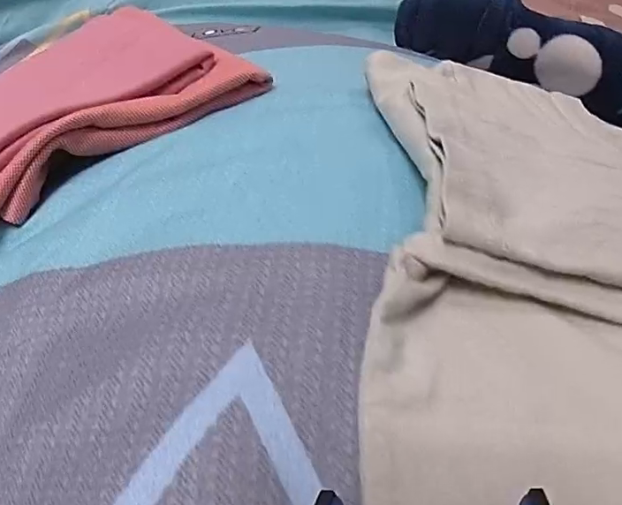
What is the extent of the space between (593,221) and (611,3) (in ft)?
3.190

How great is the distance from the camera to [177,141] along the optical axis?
0.276 metres

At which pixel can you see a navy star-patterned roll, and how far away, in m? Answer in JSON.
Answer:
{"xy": [574, 70], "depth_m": 0.436}

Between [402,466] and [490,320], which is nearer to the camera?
[402,466]

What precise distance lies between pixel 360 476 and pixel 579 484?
2.32 inches

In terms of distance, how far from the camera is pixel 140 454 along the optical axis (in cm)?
12.8

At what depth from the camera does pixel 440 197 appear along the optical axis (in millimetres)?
195

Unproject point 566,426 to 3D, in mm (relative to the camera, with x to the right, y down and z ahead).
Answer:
(71, 48, 134)

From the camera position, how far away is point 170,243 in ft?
0.665

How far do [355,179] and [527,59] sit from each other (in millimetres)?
315

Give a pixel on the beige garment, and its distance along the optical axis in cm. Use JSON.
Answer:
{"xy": [618, 361], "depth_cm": 15.8}

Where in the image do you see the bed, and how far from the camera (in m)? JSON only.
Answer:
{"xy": [44, 343], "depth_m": 0.175}

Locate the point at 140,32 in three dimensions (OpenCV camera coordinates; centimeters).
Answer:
(-13.3, -16.8, 37.2)

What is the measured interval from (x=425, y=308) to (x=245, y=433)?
68mm

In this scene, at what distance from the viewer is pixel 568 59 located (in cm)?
43.3

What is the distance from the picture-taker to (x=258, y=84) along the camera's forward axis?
31.8 centimetres

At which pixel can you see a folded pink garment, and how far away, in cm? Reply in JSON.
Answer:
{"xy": [62, 114], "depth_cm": 28.1}

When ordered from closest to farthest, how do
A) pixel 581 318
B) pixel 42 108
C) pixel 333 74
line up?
pixel 581 318
pixel 42 108
pixel 333 74

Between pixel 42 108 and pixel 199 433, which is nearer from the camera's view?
pixel 199 433

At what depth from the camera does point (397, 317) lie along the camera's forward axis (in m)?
0.157

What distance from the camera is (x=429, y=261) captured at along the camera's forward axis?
0.168 meters
